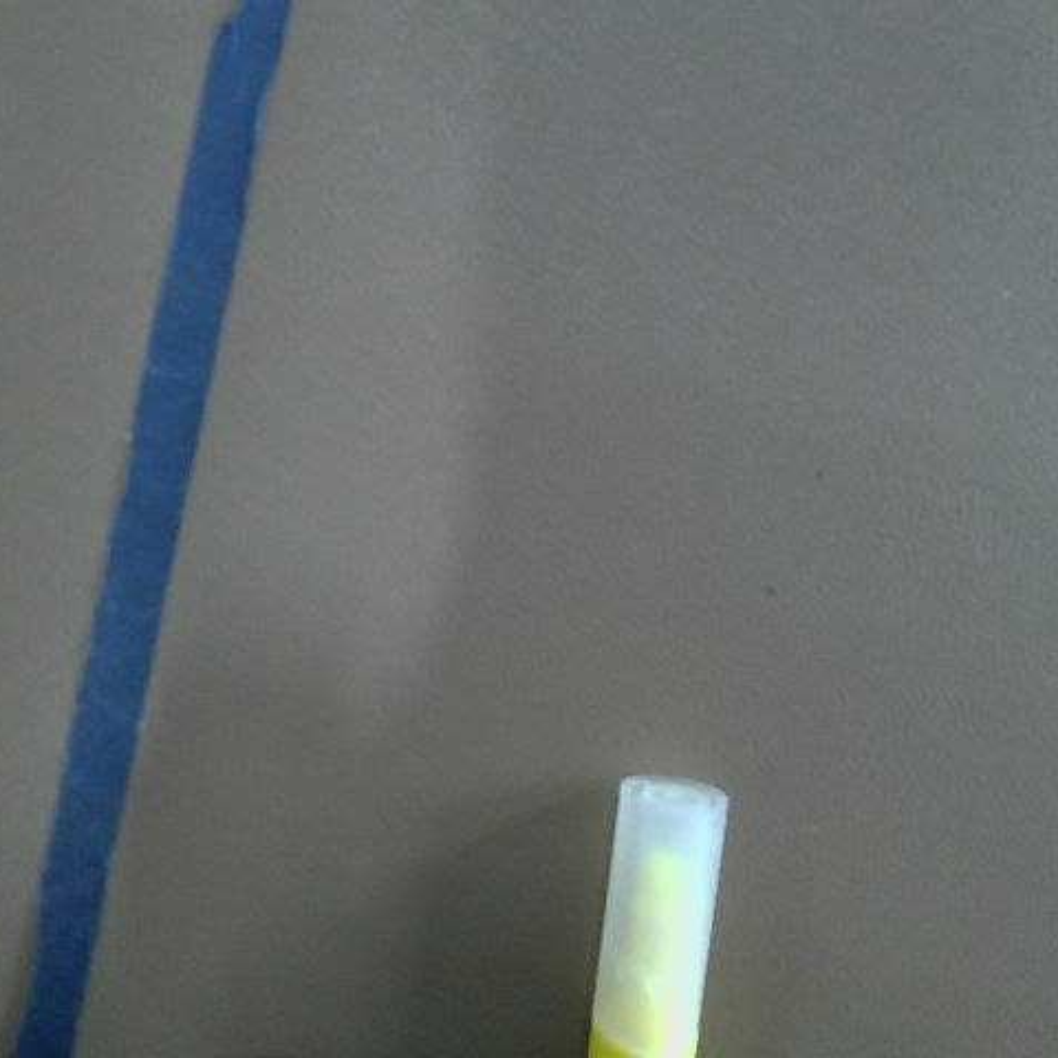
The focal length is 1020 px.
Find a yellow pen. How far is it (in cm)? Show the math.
Pixel: (668, 843)
Edge pixels: (604, 914), (711, 927)
Size in the image = √((711 - 604)² + (927 - 914)²) = 108 px
Actual size ≈ 1.6 cm
Distance from the camera = focal length × actual size / size in the image = 1020 × 1.6 / 108 = 15.1 cm
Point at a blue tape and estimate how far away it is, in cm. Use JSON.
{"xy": [188, 320], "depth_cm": 15.1}
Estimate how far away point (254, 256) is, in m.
0.151
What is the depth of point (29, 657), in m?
0.153
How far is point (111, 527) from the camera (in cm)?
15.2
